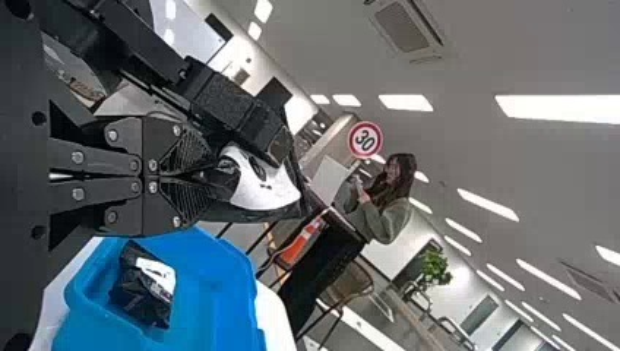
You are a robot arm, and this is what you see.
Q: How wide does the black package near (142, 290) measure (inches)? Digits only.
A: 2.8
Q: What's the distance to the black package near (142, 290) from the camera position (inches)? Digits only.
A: 15.1
